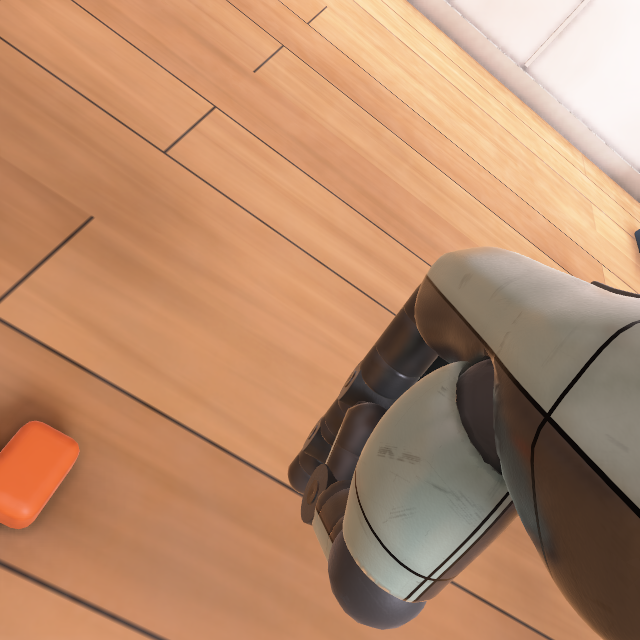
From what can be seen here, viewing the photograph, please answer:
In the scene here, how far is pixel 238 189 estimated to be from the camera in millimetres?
528

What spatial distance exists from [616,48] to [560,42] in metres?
0.12

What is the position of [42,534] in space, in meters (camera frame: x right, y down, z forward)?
(-0.159, 0.123, 0.287)

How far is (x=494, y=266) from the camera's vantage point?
0.362ft

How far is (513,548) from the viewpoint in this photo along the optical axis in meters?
0.47

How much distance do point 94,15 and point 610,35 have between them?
1.12 m

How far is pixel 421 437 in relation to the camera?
88mm

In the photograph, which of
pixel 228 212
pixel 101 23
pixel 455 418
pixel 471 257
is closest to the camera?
pixel 455 418

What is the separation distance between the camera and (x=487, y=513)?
0.09m

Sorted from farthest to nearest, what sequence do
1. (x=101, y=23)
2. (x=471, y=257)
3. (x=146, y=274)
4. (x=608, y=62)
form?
(x=608, y=62), (x=101, y=23), (x=146, y=274), (x=471, y=257)

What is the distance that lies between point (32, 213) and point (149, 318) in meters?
0.12

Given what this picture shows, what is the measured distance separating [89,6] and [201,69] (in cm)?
13.0

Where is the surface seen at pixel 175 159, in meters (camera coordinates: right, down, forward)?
(-0.144, -0.160, 0.501)

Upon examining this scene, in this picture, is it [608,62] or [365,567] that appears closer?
[365,567]

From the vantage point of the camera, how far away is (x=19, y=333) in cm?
33.7

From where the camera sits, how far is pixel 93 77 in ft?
1.64

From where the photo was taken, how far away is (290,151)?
2.015 ft

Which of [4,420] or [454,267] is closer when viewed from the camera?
[454,267]

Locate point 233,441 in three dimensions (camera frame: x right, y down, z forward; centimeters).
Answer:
(-6.5, 9.1, 37.8)

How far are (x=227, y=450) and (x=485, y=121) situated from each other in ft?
3.07

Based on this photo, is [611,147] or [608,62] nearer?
[608,62]

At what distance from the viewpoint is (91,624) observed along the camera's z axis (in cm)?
27.8

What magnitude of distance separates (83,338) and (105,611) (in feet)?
0.57
